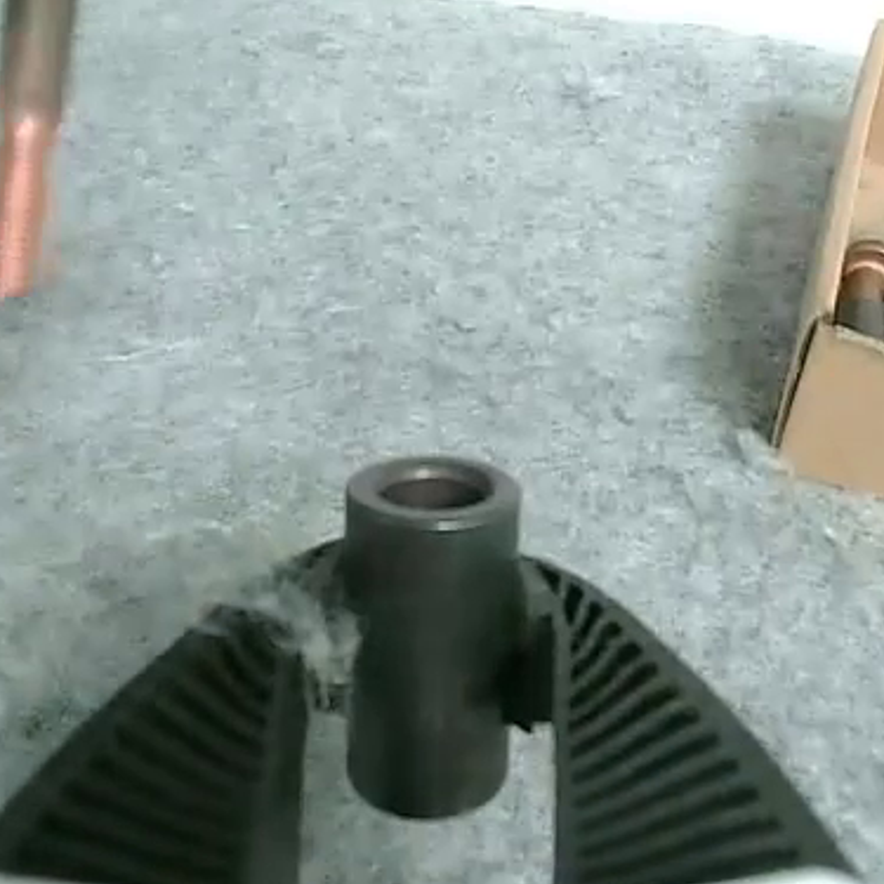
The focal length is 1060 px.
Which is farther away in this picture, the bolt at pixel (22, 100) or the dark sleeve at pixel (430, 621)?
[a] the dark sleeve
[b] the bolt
b

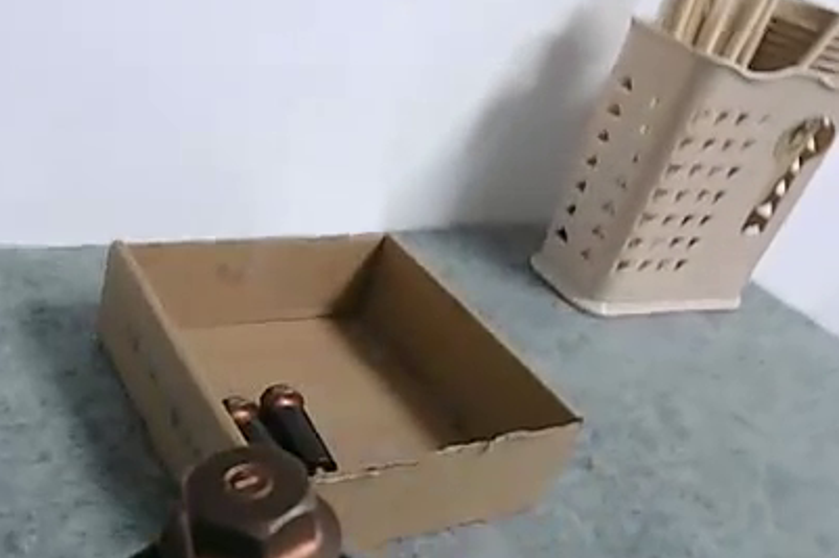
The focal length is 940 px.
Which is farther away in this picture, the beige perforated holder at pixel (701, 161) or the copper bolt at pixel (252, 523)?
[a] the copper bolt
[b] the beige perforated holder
b

